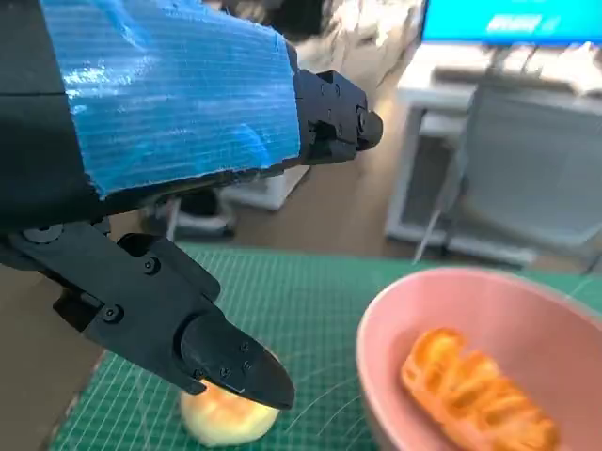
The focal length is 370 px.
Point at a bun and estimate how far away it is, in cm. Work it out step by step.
Pixel: (227, 417)
Endpoints: (180, 402), (262, 436)
Span in the image = sqrt((262 - 180)**2 + (436 - 402)**2) = 89 px
Real span ~ 6.6 cm
Distance = focal length * real span / span in the image = 370 * 6.6 / 89 = 27.4 cm
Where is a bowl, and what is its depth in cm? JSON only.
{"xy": [470, 311], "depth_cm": 32.3}
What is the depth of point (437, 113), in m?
1.13
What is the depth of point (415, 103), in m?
1.10
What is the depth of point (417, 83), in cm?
110.5
